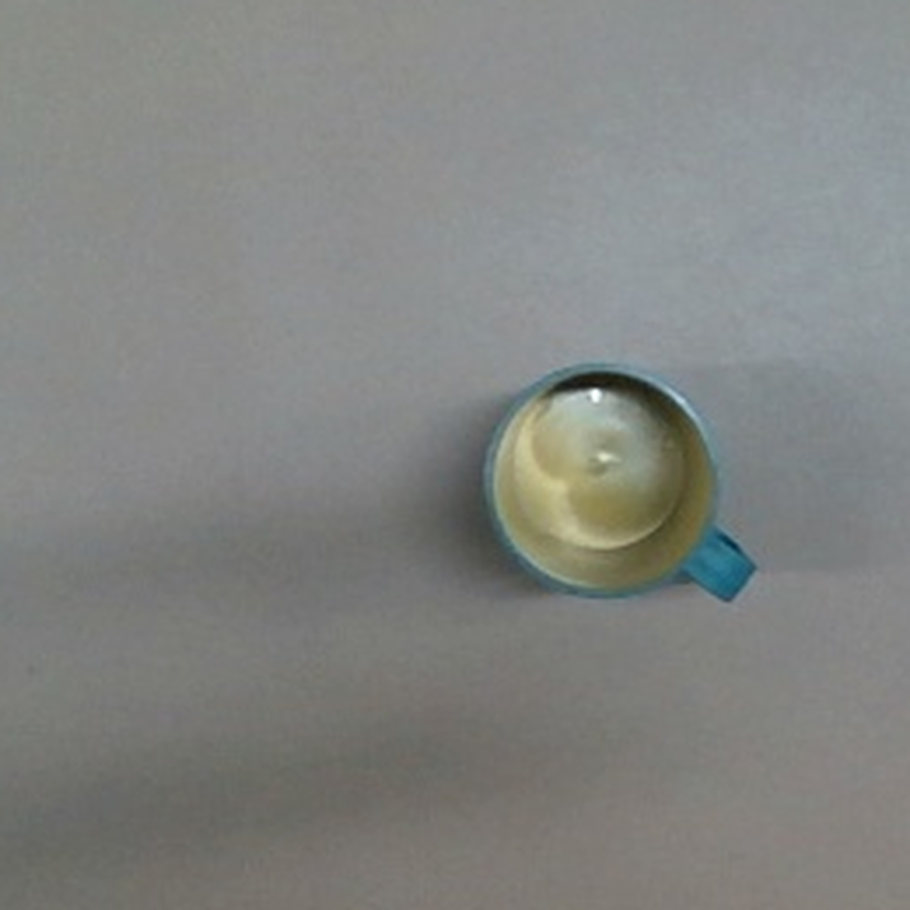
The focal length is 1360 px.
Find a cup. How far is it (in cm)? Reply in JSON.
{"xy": [600, 477], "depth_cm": 56.7}
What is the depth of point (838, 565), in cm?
57.4
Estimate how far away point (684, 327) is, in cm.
55.7
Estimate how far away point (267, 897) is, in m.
0.594
